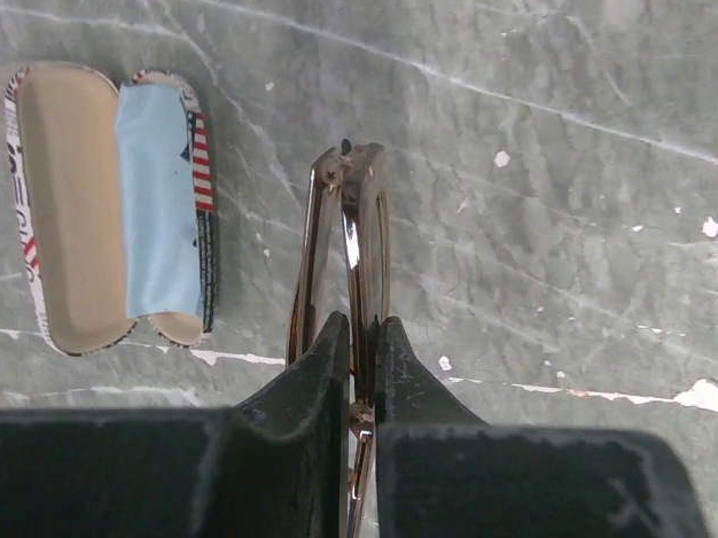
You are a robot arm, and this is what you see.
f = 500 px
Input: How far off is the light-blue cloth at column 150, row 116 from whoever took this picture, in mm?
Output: The camera is 267 mm from the light-blue cloth at column 150, row 116.
